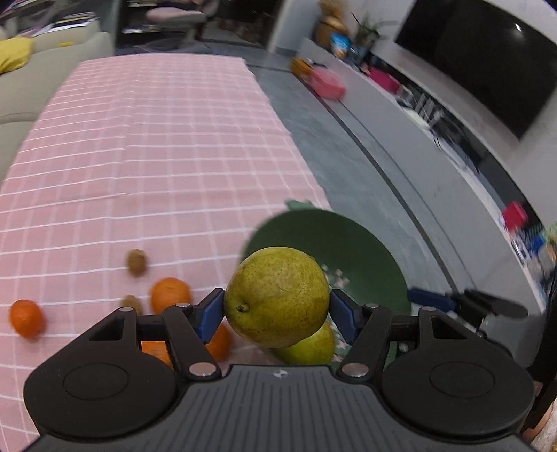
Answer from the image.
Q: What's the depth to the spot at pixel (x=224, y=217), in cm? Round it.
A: 35 centimeters
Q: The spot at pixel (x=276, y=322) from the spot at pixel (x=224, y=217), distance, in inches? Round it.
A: 10 inches
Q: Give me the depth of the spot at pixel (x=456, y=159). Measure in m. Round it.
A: 1.21 meters
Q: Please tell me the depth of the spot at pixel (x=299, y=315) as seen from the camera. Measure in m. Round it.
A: 0.12 meters
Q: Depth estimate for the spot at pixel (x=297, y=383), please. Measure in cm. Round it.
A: 6 centimeters
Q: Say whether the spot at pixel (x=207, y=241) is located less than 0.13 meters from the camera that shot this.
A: no
